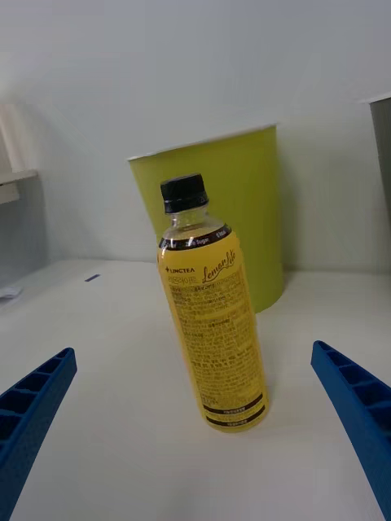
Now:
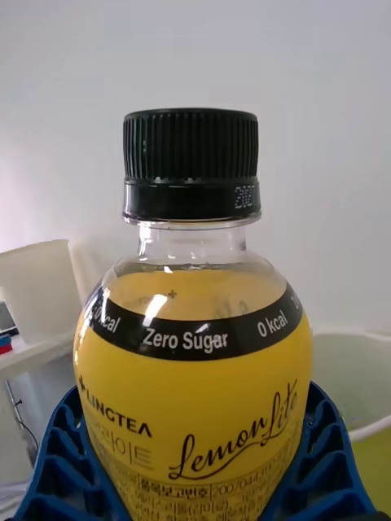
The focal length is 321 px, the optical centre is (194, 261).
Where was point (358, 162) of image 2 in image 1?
out of view
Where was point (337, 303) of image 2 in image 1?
[233, 110]
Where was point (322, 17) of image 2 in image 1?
out of view
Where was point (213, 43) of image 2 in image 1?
out of view
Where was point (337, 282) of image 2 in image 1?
[234, 90]
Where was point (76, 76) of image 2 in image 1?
out of view
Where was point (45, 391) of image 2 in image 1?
out of view
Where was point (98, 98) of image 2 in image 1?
out of view
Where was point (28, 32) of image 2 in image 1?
out of view
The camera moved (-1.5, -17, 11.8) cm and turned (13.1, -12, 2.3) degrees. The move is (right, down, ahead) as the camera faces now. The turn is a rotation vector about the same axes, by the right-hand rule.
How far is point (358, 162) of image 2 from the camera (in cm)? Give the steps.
Match in image 1: out of view, so can't triangulate
Depth ~ 32.0 cm
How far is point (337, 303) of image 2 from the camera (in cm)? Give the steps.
Match in image 1: (233, 110)
Lens distortion: small
With the camera's turn undone = (233, 110) rotated by (-13.1, 12, -2.3) degrees = (294, 185)
Parallax in y = 185 - 303 = -118 px
Pixels from centre = 185 - 261 = -76 px
Depth = (focal length * move down - pixels from centre * move ahead) / parallax = (321 * (-17) - (-76) * 11.8) / (-118) = (-5457 - (-896.8)) / (-118) = -4560.2 / (-118) = 38.6 cm
